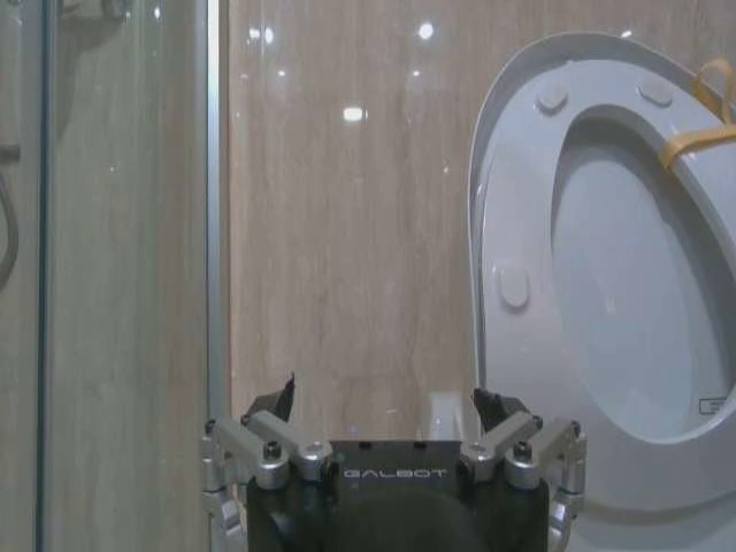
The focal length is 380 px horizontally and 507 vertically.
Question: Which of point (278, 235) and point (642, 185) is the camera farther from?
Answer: point (278, 235)

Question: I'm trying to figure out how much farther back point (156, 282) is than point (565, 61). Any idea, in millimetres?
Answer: roughly 187 mm

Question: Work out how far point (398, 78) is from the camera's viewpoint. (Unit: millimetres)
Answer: roughly 771 mm

